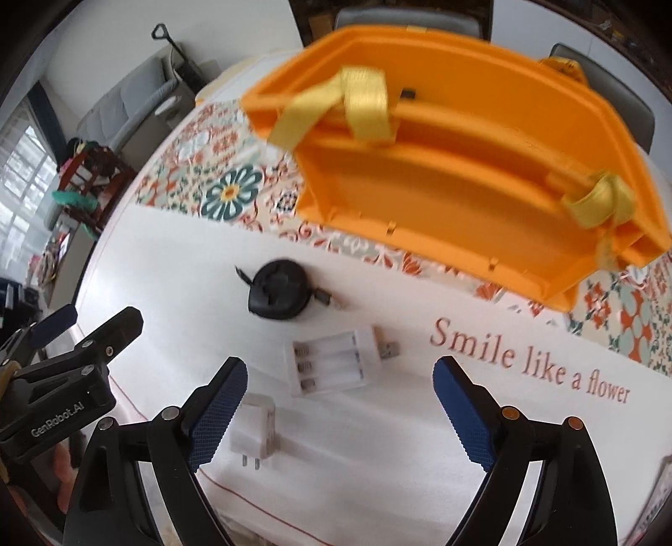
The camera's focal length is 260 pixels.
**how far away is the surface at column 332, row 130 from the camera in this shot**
13 centimeters

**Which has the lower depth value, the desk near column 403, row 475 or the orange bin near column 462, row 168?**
the orange bin

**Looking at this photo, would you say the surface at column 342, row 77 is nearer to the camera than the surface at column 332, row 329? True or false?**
true

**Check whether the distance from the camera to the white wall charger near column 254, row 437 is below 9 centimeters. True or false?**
false

